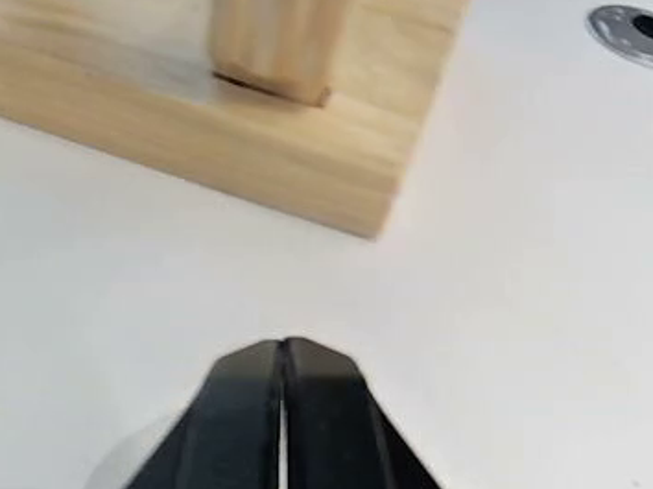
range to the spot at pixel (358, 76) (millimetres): 194
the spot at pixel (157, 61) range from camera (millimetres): 179
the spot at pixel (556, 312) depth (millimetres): 171
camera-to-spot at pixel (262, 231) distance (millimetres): 173
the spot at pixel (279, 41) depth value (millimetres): 162
